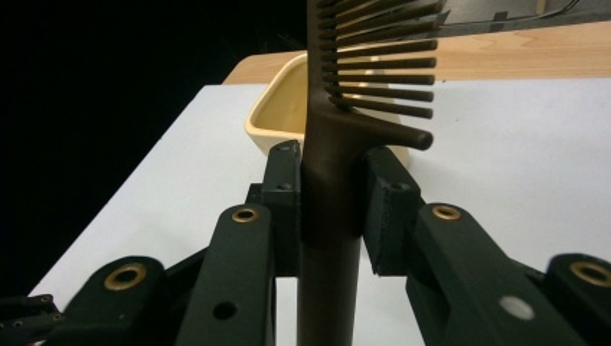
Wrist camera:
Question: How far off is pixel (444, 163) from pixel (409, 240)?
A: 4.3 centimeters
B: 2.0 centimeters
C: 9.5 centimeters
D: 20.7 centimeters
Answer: D

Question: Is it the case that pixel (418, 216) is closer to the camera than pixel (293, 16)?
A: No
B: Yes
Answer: B

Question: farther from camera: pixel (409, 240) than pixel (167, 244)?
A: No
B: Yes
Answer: A

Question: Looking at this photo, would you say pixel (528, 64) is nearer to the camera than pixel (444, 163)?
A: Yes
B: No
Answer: B

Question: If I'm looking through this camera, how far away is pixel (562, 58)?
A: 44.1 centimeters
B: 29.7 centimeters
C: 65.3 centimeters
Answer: B

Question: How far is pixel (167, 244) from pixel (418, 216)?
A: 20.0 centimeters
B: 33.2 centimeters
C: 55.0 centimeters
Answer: B

